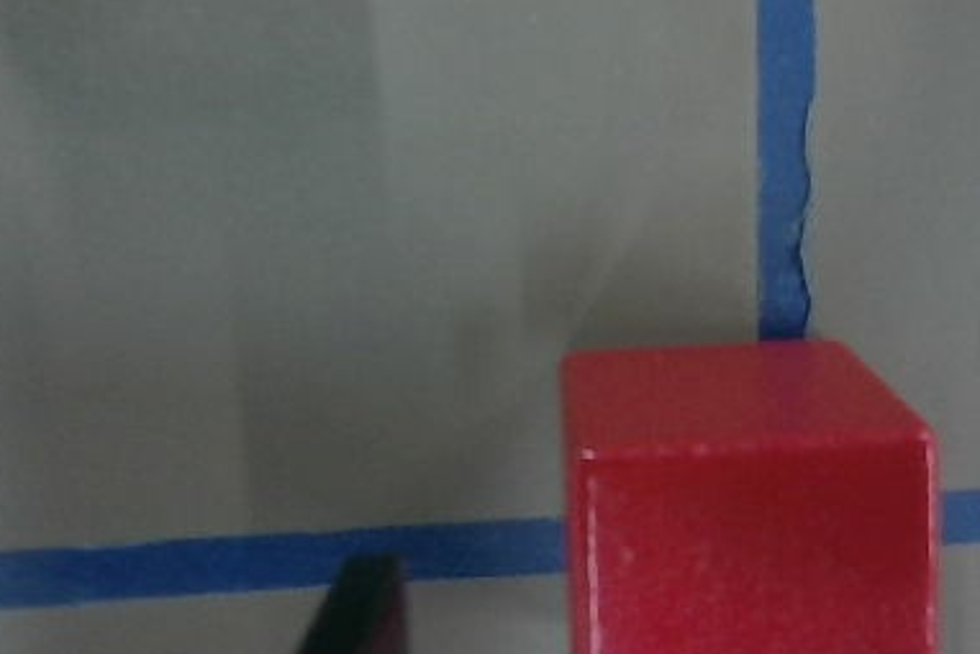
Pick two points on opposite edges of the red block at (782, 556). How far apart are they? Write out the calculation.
Real size ≈ 5.0 cm
Edge pixels: (568, 556), (937, 556)
Size in the image = 937 - 568 = 369 px
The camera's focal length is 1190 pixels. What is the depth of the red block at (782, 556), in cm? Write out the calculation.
Distance from the camera = focal length × real size / size in the image = 1190 × 5.0 / 369 = 16.1 cm
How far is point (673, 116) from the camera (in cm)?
19.7
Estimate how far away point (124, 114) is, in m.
0.190
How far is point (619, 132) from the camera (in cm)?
19.7
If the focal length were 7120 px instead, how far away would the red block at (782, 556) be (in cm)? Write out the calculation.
Distance from the camera = focal length × real size / size in the image = 7120 × 5.0 / 369 = 96.5 cm
